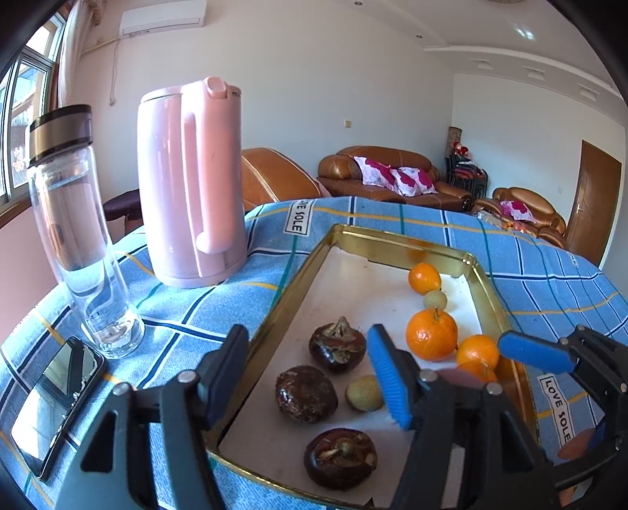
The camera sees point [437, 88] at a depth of 2.74 m.
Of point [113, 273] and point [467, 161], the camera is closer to point [113, 273].
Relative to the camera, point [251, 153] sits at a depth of 1.21 m.
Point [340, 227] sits 0.30 m from the camera.
